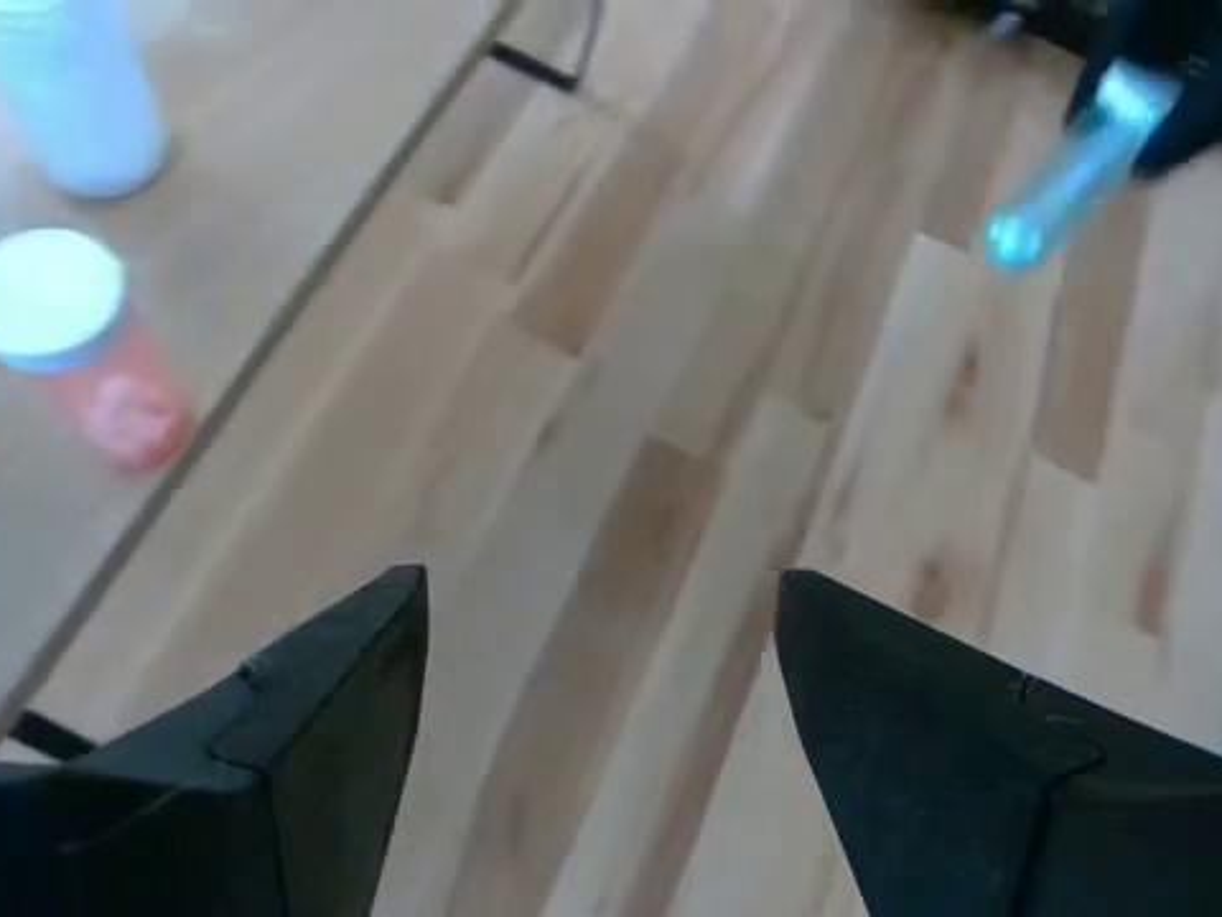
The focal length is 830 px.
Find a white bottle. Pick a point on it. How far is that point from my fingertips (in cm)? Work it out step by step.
Where the fingertips would meet: at (619, 609), depth ≈ 11.0 cm
White bottle: at (54, 42), depth ≈ 18.0 cm
Forward = object depth − fingertip depth = 18.0 − 11.0 = 7.0 cm
Right of the fingertips ≈ -11.8 cm
Down from the fingertips ≈ -11.2 cm
Total distance = √(forward² + right² + down²) = √(7.0² + (-11.8)² + (-11.2)²) = 17.7 cm
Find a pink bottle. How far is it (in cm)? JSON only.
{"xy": [47, 317], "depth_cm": 14.5}
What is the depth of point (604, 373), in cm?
39.9
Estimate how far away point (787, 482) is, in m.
0.393
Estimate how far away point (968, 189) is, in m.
0.479
